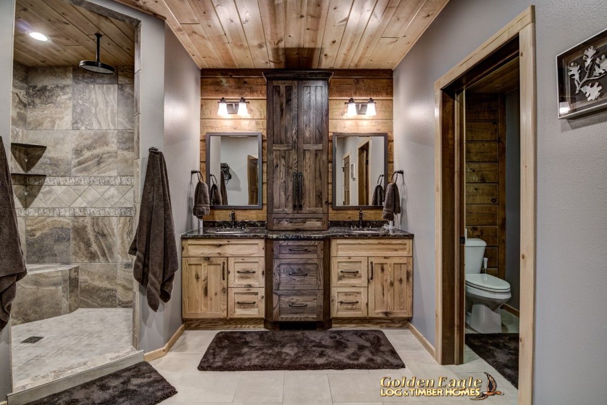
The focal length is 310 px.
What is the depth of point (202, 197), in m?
3.062
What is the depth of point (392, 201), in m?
3.148
